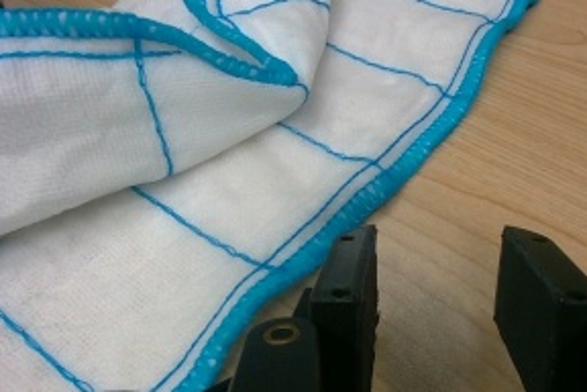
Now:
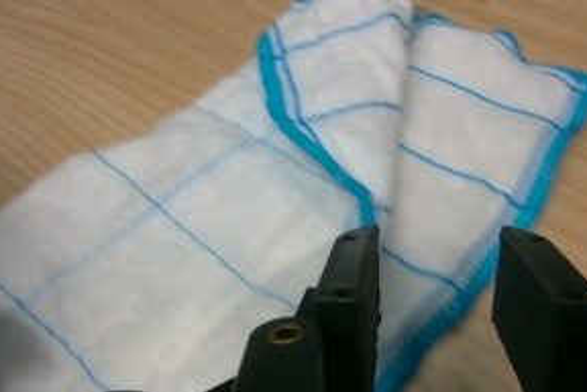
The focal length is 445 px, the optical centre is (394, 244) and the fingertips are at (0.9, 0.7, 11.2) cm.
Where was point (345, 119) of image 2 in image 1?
[268, 10]
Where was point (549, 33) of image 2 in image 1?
out of view
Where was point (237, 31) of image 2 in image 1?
out of view
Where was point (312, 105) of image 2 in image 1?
[235, 5]
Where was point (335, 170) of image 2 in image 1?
[255, 50]
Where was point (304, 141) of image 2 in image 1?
[224, 29]
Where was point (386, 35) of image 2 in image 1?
out of view
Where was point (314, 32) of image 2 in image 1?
out of view
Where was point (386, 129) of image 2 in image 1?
[311, 19]
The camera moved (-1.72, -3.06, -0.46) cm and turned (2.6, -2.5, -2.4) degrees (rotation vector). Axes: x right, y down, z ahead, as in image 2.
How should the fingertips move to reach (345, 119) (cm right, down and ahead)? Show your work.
In image 1: (268, 10)
Lens distortion: small
With the camera's turn undone = (268, 10) rotated by (-2.6, 2.5, 2.4) degrees = (300, 33)
Shift in y = 33 - 119 = -86 px
Pixels from centre = 33 - 244 = -211 px
Depth = (focal length · move down - pixels from centre · move ahead) / shift = (445 · (-3.06) - (-211) · (-0.46)) / (-86) = (-1361.7 - 97.06) / (-86) = -1458.76 / (-86) = 17.0 cm
Right of the camera = (x - centre x) · depth / focal length = (345 - 394) · 17.0 / 445 = -1.9 cm
Down from the camera = (y - centre y) · depth / focal length = (119 - 244) · 17.0 / 445 = -4.8 cm
From the fingertips = (right, down, depth) - fingertips = (-1.9, -4.8, 17.0) - (0.9, 0.7, 11.2) = (-2.8, -5.5, 5.8) cm
Would the fingertips close on that exact spot? no
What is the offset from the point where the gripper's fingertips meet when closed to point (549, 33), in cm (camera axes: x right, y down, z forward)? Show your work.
In image 1: out of view, so can't triangulate
Depth by eye ≈ 23.5 cm
Right of the camera = (x - centre x) · depth / focal length = (549 - 394) · 23.5 / 445 = 8.2 cm
Down from the camera = (y - centre y) · depth / focal length = (33 - 244) · 23.5 / 445 = -11.1 cm
From the fingertips = (right, down, depth) - fingertips = (8.2, -11.1, 23.5) - (0.9, 0.7, 11.2) = (7.3, -11.8, 12.3) cm
Would the fingertips close on that exact spot? no
